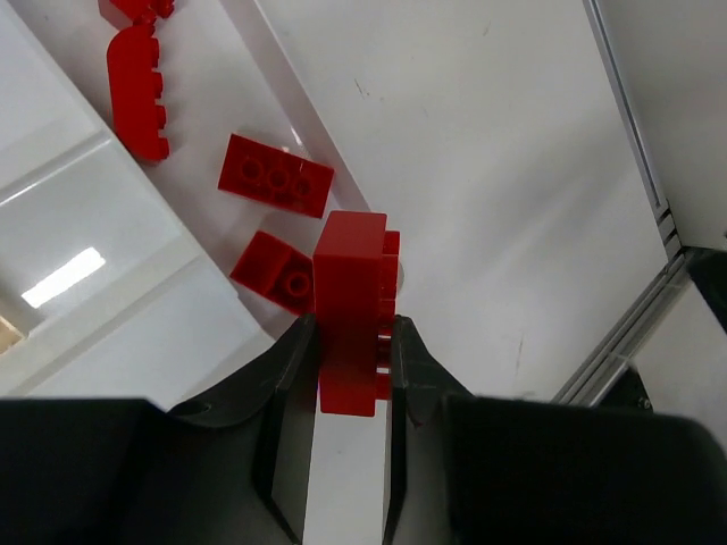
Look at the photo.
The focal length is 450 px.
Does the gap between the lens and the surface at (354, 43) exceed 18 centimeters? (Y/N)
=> Y
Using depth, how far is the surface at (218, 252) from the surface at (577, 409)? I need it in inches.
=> About 10.1 inches.
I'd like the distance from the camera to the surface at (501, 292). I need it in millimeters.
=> It's about 384 millimeters away.
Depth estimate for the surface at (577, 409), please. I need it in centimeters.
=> Estimated at 3.5 centimeters.
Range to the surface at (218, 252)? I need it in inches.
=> Roughly 10.6 inches.
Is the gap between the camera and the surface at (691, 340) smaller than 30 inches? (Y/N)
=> Y
